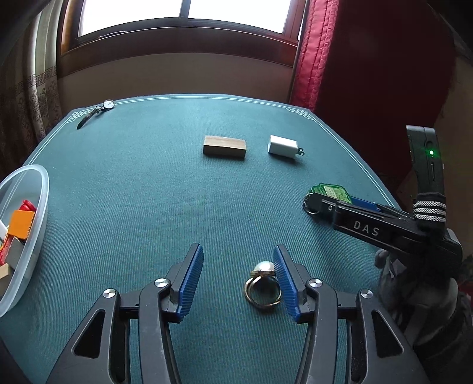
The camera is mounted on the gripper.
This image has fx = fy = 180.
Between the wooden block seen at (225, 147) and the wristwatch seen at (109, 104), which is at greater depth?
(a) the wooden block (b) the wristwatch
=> b
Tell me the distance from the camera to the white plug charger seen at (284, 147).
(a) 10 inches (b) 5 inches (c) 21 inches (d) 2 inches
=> a
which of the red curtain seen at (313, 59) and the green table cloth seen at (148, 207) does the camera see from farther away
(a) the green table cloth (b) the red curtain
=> b
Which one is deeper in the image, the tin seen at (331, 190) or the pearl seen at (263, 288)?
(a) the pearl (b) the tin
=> b
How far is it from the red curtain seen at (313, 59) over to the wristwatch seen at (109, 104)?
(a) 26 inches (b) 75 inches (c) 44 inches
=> a
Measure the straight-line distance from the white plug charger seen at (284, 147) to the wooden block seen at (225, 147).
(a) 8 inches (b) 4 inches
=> b
